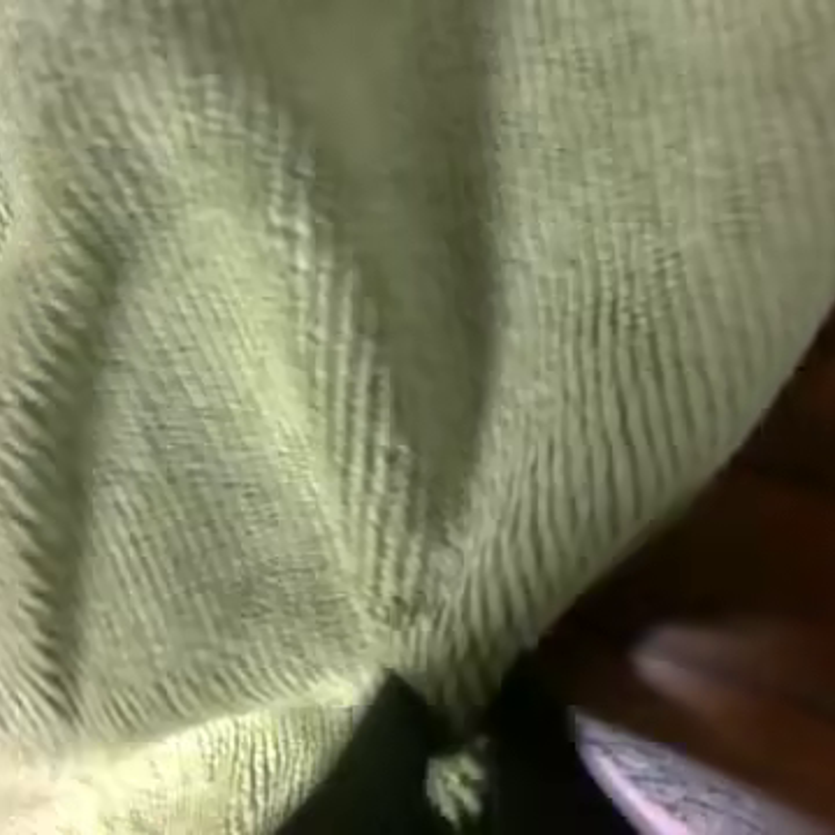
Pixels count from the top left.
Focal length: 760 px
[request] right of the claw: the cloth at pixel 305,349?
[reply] no
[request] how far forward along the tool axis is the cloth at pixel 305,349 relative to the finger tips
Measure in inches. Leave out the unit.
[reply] 0.8
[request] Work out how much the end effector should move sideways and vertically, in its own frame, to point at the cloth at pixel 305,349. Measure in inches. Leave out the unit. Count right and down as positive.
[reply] -0.8, -1.5
